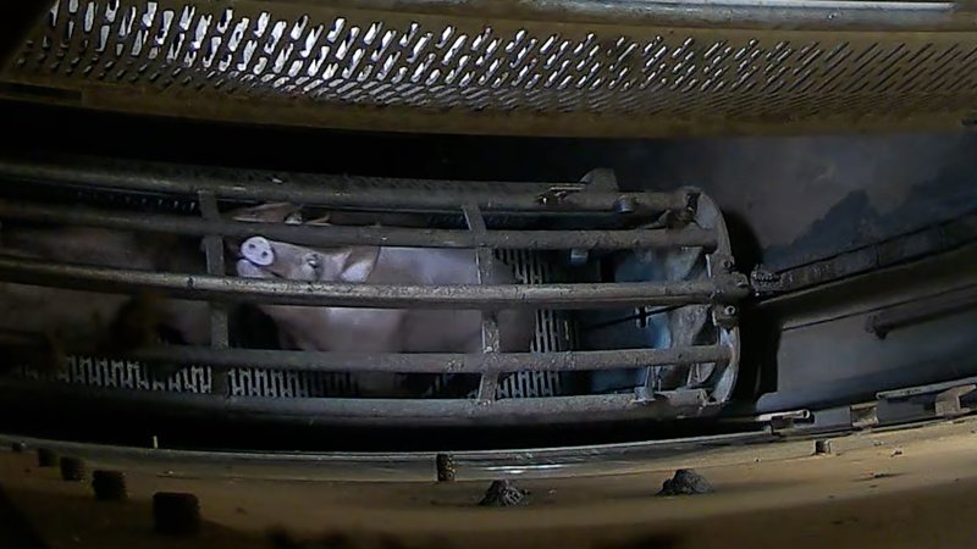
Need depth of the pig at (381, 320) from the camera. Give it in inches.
Roughly 194.0 inches.
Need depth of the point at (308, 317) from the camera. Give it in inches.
Roughly 191.8 inches.
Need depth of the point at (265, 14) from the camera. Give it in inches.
Roughly 149.8 inches.
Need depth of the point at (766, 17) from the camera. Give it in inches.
Roughly 152.7 inches.
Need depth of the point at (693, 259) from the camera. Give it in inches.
Roughly 204.2 inches.
